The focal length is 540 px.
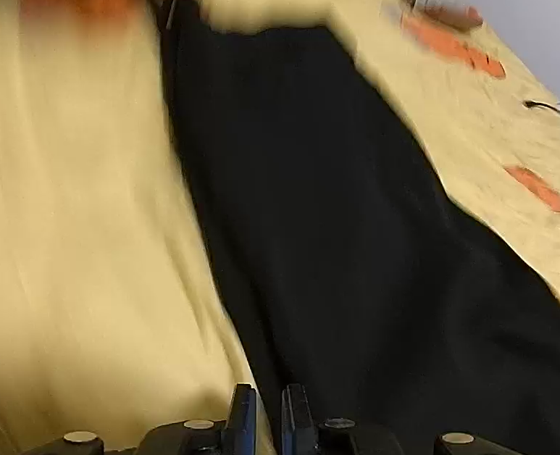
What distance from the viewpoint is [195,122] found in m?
0.261

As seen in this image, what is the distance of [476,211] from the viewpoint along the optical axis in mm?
379

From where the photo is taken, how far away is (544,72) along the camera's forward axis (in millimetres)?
1165

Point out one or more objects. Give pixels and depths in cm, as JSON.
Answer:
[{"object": "pants", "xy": [346, 221], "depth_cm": 27.0}]

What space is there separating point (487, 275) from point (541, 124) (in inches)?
17.47

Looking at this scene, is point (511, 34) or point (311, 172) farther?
point (511, 34)

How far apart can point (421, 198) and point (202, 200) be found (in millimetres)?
150

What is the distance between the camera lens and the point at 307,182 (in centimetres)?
27.6

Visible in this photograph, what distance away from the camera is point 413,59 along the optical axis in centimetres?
53.2

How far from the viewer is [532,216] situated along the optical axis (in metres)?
0.431

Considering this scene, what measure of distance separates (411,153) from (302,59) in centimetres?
9.9

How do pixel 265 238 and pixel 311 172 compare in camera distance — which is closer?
pixel 265 238

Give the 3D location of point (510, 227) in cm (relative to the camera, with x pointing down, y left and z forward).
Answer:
(-0.3, -17.9, 39.5)

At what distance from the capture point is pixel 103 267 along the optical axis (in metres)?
0.187

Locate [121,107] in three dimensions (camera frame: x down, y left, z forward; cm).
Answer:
(-5.8, 7.5, 24.8)

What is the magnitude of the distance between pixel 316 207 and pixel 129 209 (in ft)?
0.315

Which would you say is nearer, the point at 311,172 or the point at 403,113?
the point at 311,172

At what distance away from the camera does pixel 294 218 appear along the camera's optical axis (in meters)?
0.252
